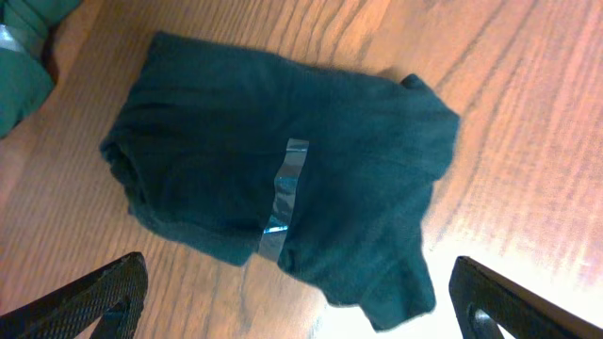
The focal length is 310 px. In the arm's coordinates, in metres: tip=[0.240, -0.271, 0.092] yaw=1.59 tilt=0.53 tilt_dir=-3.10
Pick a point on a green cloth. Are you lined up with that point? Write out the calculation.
Green cloth: pixel (222, 99)
Going straight down, the gripper lands at: (300, 248)
Error right in the picture ≈ -0.043 m
Error up in the picture ≈ 0.081 m
Picture right, in the arm's axes = (cos(yaw), sin(yaw)) = (cos(1.59), sin(1.59)) = (-0.019, 1.000)
Picture up, in the arm's axes = (-sin(yaw), cos(yaw)) = (-1.000, -0.019)
Move = error right × picture right + error up × picture up = -0.043 × (-0.019, 1.000) + 0.081 × (-1.000, -0.019) = (-0.080, -0.045) m
New position = tip + move = (0.240, -0.271) + (-0.080, -0.045) = (0.160, -0.316) m
Length of the move = √((-0.080)² + (-0.045)²) = 0.092 m
Lined up (within 0.02 m)? 0.092 ≥ 0.02, so no
